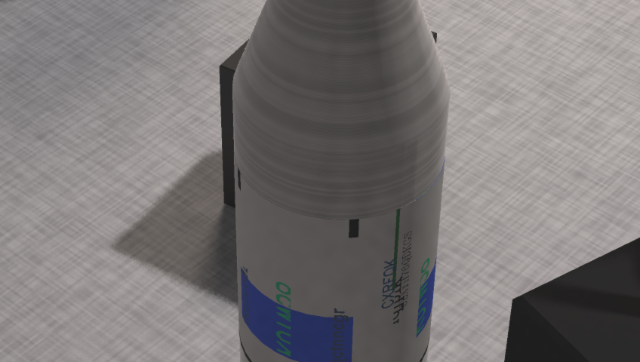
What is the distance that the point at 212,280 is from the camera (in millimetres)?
584

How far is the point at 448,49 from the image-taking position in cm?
68.9

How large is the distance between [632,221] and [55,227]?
0.22 meters

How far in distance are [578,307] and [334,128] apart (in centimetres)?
11.9

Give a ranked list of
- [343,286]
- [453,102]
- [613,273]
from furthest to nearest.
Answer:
[453,102] > [613,273] > [343,286]

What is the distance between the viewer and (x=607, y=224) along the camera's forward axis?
60.9cm

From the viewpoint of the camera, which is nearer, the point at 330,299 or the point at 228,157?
the point at 330,299

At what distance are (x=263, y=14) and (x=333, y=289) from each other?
0.08 metres

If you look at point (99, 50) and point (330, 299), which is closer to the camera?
point (330, 299)

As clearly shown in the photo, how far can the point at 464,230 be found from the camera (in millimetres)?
606

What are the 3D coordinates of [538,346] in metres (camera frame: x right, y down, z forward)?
(0.067, 0.051, 0.500)

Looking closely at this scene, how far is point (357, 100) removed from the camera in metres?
0.42

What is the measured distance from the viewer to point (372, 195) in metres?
0.44

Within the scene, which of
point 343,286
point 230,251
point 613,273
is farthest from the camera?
point 230,251

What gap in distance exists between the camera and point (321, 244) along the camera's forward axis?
44.7 centimetres

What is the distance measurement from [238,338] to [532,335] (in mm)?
113

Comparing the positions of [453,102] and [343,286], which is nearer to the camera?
[343,286]

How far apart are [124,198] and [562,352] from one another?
0.655 ft

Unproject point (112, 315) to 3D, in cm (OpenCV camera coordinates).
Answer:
(-7.3, 4.7, 57.1)

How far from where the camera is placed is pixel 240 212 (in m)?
0.47

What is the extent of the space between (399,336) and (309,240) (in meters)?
0.05

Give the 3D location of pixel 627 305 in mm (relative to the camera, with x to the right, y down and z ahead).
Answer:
(94, 38, 499)

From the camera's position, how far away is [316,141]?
424 millimetres
